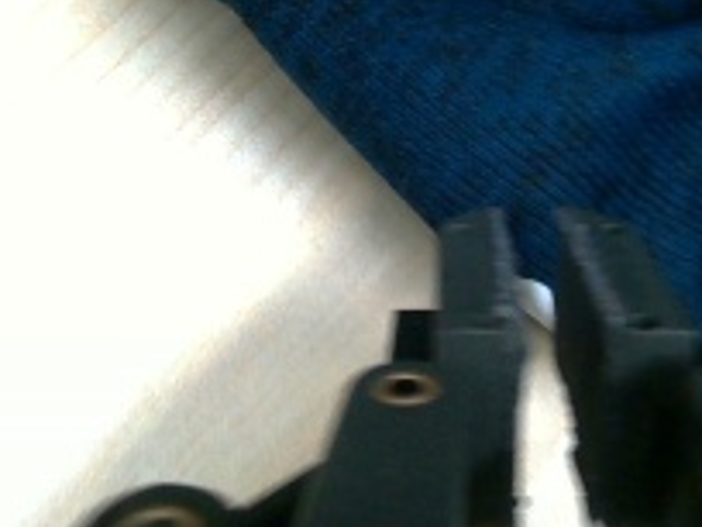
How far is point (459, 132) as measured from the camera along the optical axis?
100 mm

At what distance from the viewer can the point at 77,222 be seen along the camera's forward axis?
135 millimetres

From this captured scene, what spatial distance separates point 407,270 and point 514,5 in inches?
1.94

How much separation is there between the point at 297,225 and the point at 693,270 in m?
0.068

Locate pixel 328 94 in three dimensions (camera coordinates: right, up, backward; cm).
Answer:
(-0.3, 2.4, -10.8)

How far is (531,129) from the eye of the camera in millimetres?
100

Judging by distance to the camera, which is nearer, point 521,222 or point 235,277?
point 521,222

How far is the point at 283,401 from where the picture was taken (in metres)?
0.129

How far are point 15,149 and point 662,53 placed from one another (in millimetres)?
111

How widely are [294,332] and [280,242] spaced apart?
0.63 inches

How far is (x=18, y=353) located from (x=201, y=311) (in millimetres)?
29

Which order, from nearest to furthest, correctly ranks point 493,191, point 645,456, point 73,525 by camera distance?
1. point 645,456
2. point 493,191
3. point 73,525

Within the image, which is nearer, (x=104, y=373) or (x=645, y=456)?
(x=645, y=456)

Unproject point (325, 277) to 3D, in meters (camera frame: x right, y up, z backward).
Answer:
(-0.004, -0.002, -0.134)

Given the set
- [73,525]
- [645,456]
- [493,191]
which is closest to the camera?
[645,456]

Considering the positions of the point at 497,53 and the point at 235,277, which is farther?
the point at 235,277

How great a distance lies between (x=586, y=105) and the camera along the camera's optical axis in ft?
0.336

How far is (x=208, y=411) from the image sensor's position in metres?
0.128

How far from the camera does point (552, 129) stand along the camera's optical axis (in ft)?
0.330

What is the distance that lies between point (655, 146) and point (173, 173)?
0.272 ft

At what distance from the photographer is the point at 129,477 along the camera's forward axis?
0.126 m

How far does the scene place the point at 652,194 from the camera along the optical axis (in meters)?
0.107

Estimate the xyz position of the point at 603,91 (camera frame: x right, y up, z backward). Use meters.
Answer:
(0.037, 0.025, -0.104)
